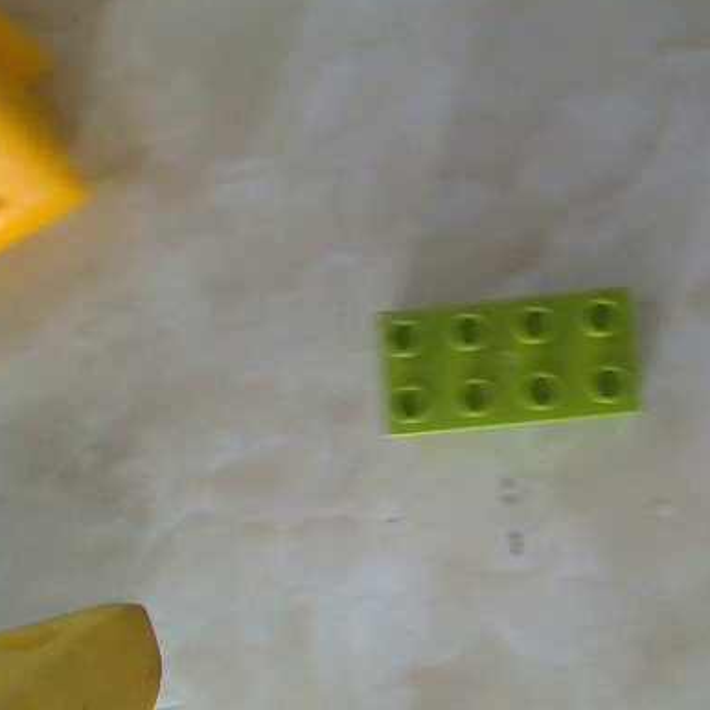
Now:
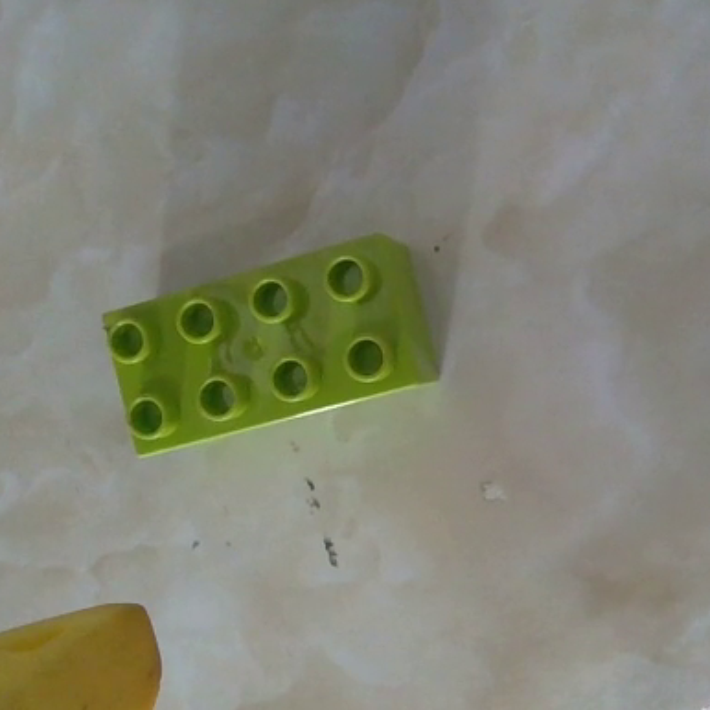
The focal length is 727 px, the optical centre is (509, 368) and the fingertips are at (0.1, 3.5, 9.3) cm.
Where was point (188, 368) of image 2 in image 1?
[449, 368]
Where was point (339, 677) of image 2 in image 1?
[504, 652]
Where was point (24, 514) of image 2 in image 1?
[240, 471]
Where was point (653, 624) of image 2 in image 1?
out of view
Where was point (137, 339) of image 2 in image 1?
[410, 337]
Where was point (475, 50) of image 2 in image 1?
[700, 152]
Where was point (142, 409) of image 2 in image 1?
[402, 396]
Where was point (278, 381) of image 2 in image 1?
[526, 391]
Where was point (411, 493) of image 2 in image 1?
[593, 502]
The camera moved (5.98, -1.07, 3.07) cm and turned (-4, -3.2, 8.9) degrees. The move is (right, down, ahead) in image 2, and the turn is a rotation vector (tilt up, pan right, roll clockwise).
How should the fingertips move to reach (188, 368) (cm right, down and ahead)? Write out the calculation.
In image 1: (449, 368)
Lens distortion: small
Without the rotation = (449, 368) rotated by (4, 3.2, -8.9) degrees = (486, 324)
Shift in x = 486 - 188 = 298 px
Pixels from centre = 486 - 509 = -23 px
Depth = (focal length * move right - pixels from centre * move ahead) / shift = (727 * 5.98 - (-23) * 3.07) / 298 = (4347.46 - (-70.61)) / 298 = 4418.07 / 298 = 14.8 cm
Right of the camera = (x - centre x) * depth / focal length = (188 - 509) * 14.8 / 727 = -6.5 cm
Down from the camera = (y - centre y) * depth / focal length = (368 - 368) * 14.8 / 727 = 0.0 cm
Offset = (right, down, depth) - fingertips = (-6.5, 0.0, 14.8) - (0.1, 3.5, 9.3) = (-6.6, -3.5, 5.5) cm
Is that point where the fingertips would close? no
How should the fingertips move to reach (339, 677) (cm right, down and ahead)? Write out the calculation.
In image 1: (504, 652)
Lens distortion: small
Without the rotation = (504, 652) rotated by (4, 3.2, -8.9) degrees = (583, 590)
Shift in x = 583 - 339 = 244 px
Pixels from centre = 583 - 509 = 74 px
Depth = (focal length * move right - pixels from centre * move ahead) / shift = (727 * 5.98 - 74 * 3.07) / 244 = (4347.46 - 227.18) / 244 = 4120.28 / 244 = 16.9 cm
Right of the camera = (x - centre x) * depth / focal length = (339 - 509) * 16.9 / 727 = -4.0 cm
Down from the camera = (y - centre y) * depth / focal length = (677 - 368) * 16.9 / 727 = 7.2 cm
Offset = (right, down, depth) - fingertips = (-4.0, 7.2, 16.9) - (0.1, 3.5, 9.3) = (-4.1, 3.7, 7.6) cm
Is that point where the fingertips would close? no
